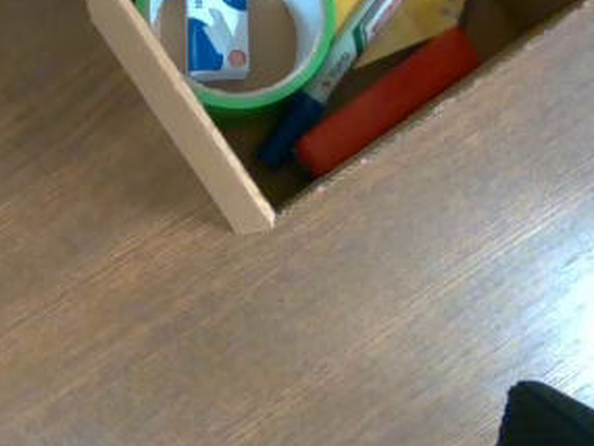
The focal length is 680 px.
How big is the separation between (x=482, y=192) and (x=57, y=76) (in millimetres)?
226

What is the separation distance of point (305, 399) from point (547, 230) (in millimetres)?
152

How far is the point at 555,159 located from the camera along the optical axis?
0.378m

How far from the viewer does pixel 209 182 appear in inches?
12.41

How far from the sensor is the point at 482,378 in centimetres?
36.5

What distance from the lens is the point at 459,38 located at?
33.7 cm

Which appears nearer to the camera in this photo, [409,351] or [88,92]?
[88,92]

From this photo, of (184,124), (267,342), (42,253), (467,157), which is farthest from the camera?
(467,157)

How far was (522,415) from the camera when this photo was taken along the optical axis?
0.099 meters

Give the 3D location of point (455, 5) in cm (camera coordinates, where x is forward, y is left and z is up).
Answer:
(35.1, -7.8, 11.0)

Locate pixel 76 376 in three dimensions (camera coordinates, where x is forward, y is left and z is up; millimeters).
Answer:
(324, 109, -75)

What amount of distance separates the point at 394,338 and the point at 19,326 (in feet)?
0.613

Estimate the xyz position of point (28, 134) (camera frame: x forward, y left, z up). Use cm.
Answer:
(32.2, 13.5, 4.4)

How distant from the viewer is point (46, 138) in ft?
1.063

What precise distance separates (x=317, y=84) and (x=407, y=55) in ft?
0.182

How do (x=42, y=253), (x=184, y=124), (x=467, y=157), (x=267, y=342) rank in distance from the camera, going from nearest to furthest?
(x=184, y=124)
(x=42, y=253)
(x=267, y=342)
(x=467, y=157)

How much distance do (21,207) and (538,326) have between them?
268 mm

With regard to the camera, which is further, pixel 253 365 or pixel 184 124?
pixel 253 365

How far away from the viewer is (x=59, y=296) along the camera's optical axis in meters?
0.323

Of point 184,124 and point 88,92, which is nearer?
point 184,124

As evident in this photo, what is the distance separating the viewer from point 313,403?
0.347 meters

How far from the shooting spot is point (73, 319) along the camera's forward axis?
32.4 centimetres

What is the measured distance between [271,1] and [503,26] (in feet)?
0.402
